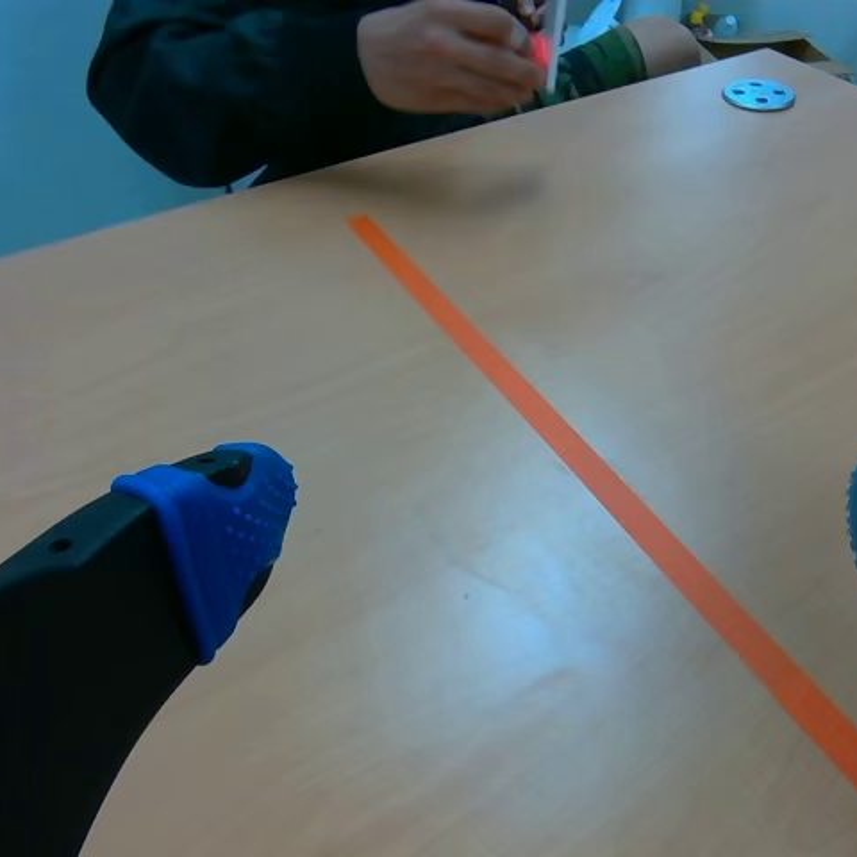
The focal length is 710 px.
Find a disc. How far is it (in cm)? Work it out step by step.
Location: (759, 93)
Edge pixels: (722, 95), (795, 95)
Size in the image = 795 - 722 = 73 px
True size: about 7.2 cm
Depth = focal length * true size / size in the image = 710 * 7.2 / 73 = 70.0 cm
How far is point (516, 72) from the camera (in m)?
0.498
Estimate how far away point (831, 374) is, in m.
0.436
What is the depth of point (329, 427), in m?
0.409
